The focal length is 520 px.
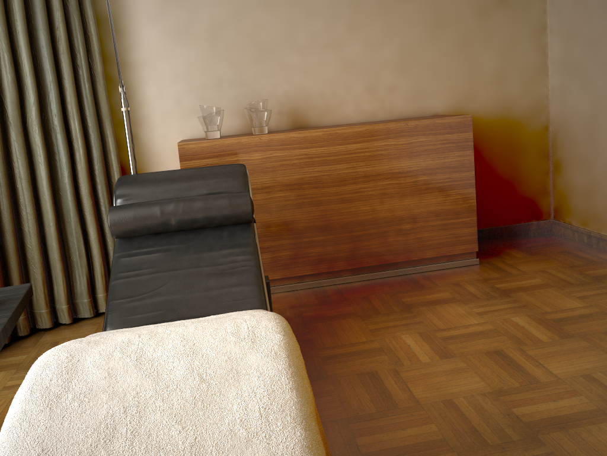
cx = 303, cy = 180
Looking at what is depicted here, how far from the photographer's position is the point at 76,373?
1128 millimetres

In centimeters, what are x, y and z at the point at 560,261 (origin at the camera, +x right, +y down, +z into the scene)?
(151, 47, 307)

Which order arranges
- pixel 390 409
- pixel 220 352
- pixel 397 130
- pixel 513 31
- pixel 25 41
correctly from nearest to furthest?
pixel 220 352, pixel 390 409, pixel 25 41, pixel 397 130, pixel 513 31

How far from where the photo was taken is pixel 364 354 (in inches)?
84.6

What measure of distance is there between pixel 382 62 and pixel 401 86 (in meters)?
0.20

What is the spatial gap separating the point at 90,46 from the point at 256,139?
1034 millimetres

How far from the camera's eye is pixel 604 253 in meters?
3.14

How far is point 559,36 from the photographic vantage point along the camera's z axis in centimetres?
339

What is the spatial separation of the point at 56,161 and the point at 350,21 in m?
1.90

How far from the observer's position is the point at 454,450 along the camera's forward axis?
60.0 inches

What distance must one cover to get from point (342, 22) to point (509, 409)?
2383 millimetres

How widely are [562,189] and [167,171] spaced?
8.69ft

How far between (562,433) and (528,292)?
1.17 meters

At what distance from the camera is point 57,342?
2.55m

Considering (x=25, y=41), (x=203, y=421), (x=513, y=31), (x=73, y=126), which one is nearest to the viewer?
(x=203, y=421)

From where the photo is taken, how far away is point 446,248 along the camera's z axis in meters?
3.10

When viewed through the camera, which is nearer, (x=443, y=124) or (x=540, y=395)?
(x=540, y=395)

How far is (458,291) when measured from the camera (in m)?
2.75

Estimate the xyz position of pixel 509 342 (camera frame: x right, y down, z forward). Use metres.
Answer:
(0.84, 0.66, 2.15)

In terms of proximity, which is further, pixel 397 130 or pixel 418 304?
pixel 397 130

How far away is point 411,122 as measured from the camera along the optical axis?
2969mm

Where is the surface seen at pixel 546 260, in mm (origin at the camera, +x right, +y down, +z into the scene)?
(1440, 475, 3107)
